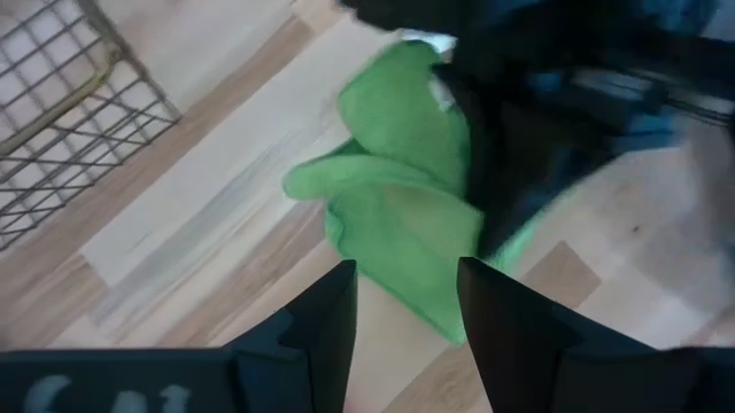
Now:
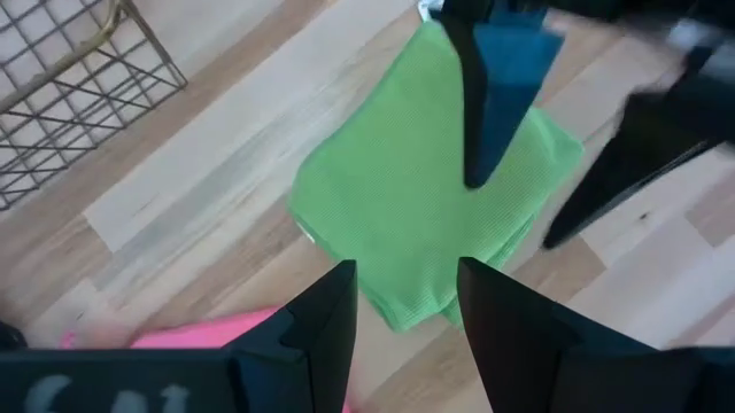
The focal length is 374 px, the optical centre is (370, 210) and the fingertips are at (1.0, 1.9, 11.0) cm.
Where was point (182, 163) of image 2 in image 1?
[177, 196]
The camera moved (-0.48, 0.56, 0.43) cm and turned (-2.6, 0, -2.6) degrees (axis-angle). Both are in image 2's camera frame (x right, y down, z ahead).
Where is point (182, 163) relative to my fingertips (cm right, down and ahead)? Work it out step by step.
Same point in image 1: (177, 196)
Lens distortion: small
Corrected for the turn = (177, 196) rotated by (2.6, 0, 2.6) degrees = (178, 170)
Disparity in y = 170 - 163 = 7 px, too small to triangulate
Estimated depth: about 30.3 cm
Right of the camera: about -15.5 cm
Down from the camera: about -3.9 cm
From the fingertips = (right, down, depth) - fingertips = (-15.5, -3.9, 30.3) - (1.0, 1.9, 11.0) = (-16.5, -5.8, 19.3) cm
Would the fingertips close on that exact spot? no
